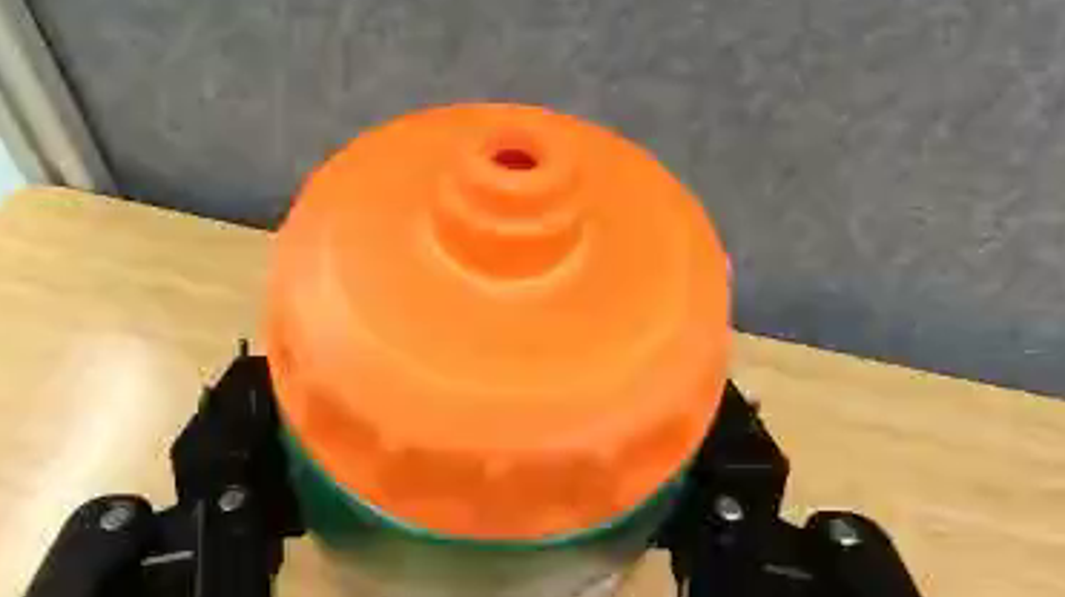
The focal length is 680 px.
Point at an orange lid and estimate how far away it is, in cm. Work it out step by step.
Location: (498, 305)
Opposite edges: (265, 321), (727, 321)
Span in pixels = 727 − 265 = 462 px
True span ≈ 6.5 cm
Depth = focal length × true span / span in pixels = 680 × 6.5 / 462 = 9.6 cm
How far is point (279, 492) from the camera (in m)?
0.127
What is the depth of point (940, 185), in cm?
27.6
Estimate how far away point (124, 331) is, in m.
0.323
